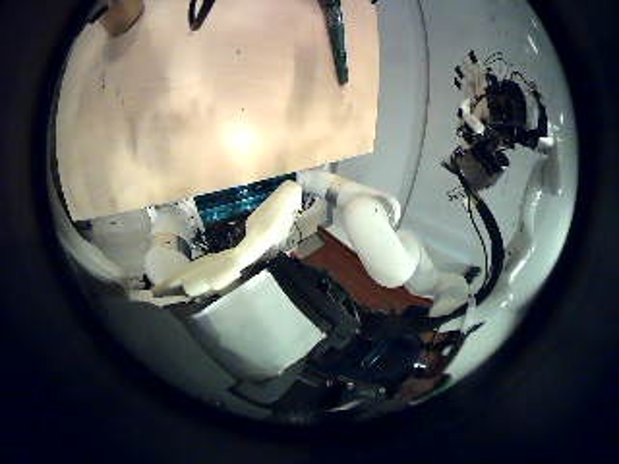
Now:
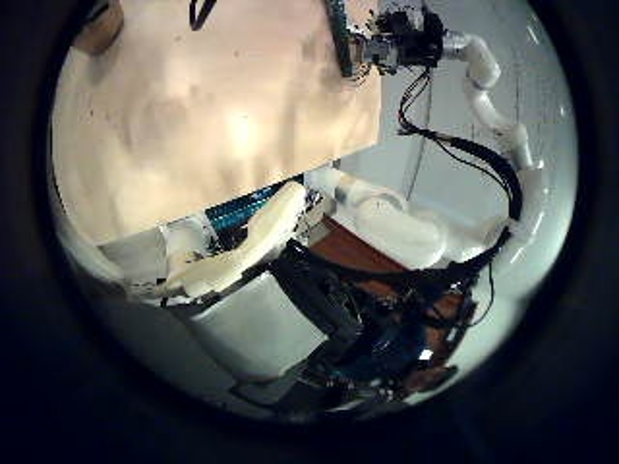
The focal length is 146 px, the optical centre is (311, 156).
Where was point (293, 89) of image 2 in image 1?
[290, 89]
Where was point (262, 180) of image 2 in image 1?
[255, 174]
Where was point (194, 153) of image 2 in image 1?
[191, 141]
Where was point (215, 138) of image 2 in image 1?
[213, 128]
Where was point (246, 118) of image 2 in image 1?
[244, 112]
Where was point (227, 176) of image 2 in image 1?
[222, 167]
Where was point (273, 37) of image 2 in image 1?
[274, 40]
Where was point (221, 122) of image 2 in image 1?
[220, 114]
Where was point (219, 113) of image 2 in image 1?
[219, 105]
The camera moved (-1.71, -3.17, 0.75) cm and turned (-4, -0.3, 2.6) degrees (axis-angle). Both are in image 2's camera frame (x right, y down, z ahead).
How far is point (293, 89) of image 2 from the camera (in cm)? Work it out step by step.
Same point in image 1: (290, 89)
Lens distortion: small
Without the rotation = (290, 89) rotated by (4, 0.3, -2.6) degrees = (287, 77)
Disparity in y = 77 - 89 = -12 px
Pixels from centre = 77 - 156 = -79 px
Depth = (focal length * move down - pixels from centre * move ahead) / disparity = (146 * (-3.17) - (-79) * 0.75) / (-12) = (-462.82 - (-59.25)) / (-12) = -403.57 / (-12) = 33.6 cm
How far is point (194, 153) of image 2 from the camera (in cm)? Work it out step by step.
Same point in image 1: (191, 141)
Lens distortion: too large to triangulate
Estimated depth ≈ 23.4 cm
